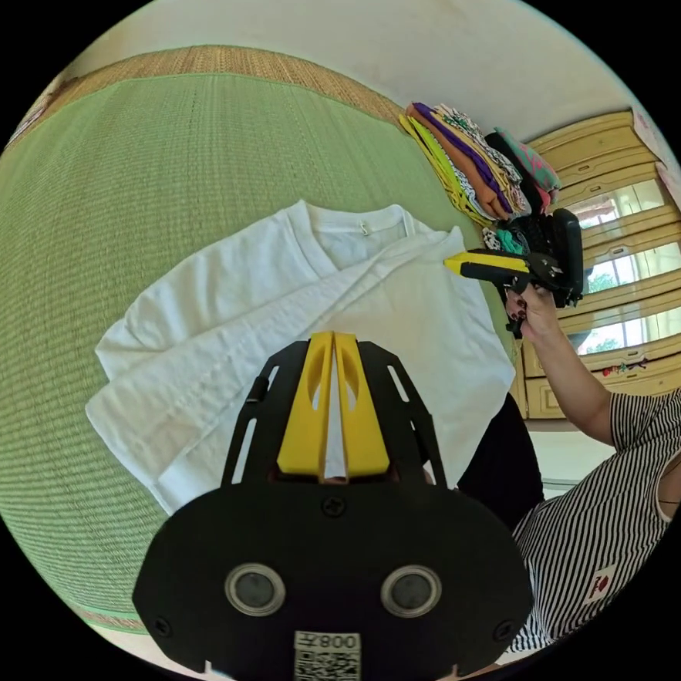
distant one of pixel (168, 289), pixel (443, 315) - Pixel (443, 315).
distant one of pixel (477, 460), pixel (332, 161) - Pixel (477, 460).
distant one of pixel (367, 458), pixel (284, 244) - Pixel (284, 244).
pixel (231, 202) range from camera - 7.7 in.
